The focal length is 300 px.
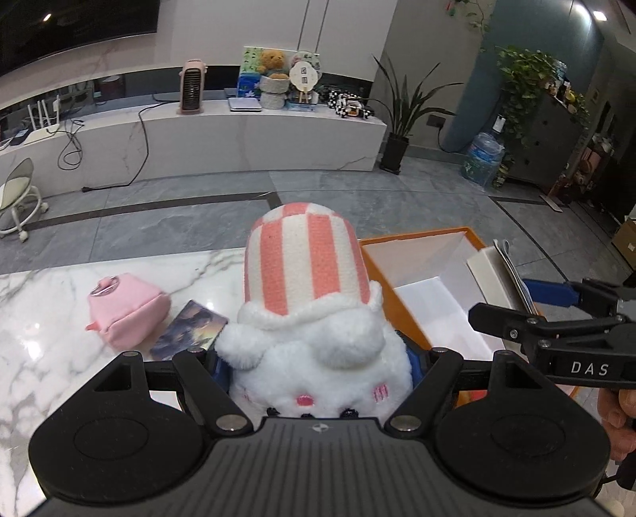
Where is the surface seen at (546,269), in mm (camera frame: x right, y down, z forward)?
(1374, 19, 1416)

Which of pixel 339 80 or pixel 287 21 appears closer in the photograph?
pixel 287 21

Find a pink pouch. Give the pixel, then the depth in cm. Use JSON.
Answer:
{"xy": [125, 308], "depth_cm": 26.0}

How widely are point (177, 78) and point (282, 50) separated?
0.541 meters

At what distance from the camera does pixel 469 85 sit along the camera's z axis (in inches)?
65.70

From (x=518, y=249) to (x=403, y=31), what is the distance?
1453 mm

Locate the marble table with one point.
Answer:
[48,318]

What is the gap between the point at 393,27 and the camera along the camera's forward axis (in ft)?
4.088

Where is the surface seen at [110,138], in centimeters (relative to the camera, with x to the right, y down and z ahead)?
(-91.0, -55.6, 96.6)

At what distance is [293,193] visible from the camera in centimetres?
133.0

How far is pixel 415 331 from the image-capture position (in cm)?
26.1

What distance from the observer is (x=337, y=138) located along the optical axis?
4.685ft

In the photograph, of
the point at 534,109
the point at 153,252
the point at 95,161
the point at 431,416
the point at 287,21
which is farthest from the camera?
the point at 534,109

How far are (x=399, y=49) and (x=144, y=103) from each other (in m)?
1.451

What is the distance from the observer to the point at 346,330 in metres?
0.087

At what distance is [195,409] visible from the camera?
0.066 m

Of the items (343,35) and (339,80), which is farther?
(339,80)

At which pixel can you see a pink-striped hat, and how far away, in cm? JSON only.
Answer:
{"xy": [306, 318], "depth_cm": 9.6}

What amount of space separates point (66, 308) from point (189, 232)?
761 mm

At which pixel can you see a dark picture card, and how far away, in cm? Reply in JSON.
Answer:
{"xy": [191, 328], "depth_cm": 31.0}

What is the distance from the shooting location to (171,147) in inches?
44.82
